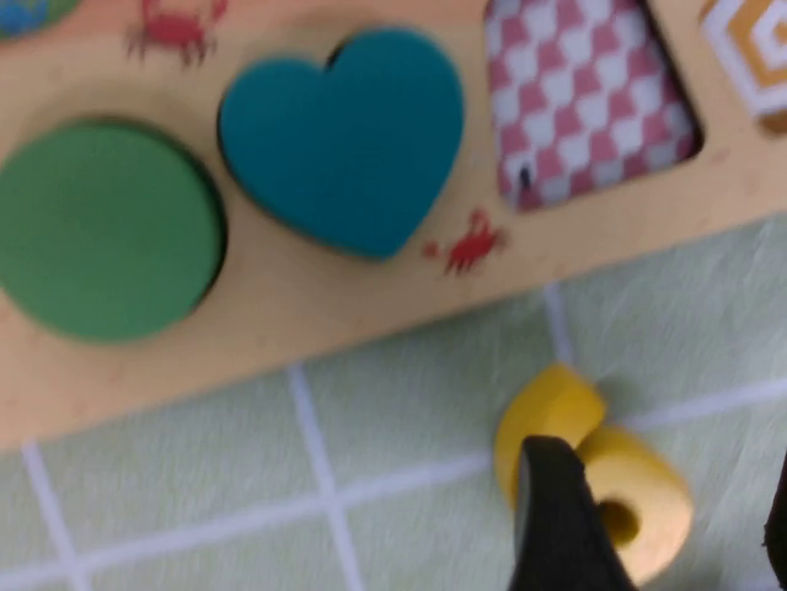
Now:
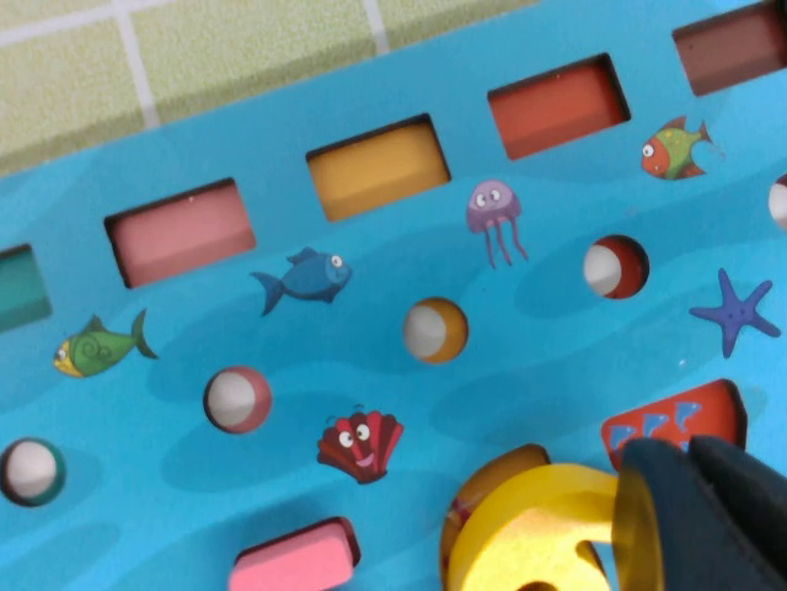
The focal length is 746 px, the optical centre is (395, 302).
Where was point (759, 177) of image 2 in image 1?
out of view
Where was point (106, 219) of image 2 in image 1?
out of view
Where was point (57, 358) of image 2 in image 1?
out of view
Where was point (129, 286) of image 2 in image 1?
out of view
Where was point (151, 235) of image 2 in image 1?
out of view
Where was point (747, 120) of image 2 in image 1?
out of view
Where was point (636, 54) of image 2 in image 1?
out of view
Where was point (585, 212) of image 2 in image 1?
out of view
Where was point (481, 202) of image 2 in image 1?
out of view
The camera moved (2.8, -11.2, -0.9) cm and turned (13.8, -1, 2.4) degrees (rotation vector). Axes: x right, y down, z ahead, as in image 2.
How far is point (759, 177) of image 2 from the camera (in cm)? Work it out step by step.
In image 1: out of view, so can't triangulate
Depth by eye ~ 14.4 cm
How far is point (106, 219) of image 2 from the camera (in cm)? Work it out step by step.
In image 1: out of view, so can't triangulate
Depth by eye ~ 13.7 cm
